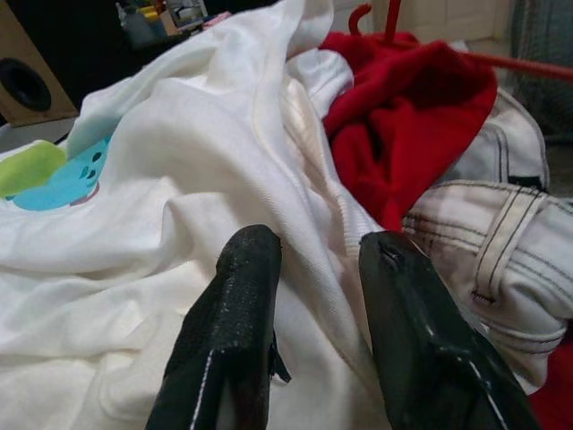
camera distance difference the surface at (x=387, y=73) vs the surface at (x=230, y=339): 14 cm.
dist the surface at (x=230, y=339) to the surface at (x=294, y=16): 20 cm.
which farther the surface at (x=127, y=150) vs the surface at (x=37, y=183): The surface at (x=37, y=183).
farther from viewpoint the surface at (x=314, y=277) vs the surface at (x=556, y=342): The surface at (x=556, y=342).
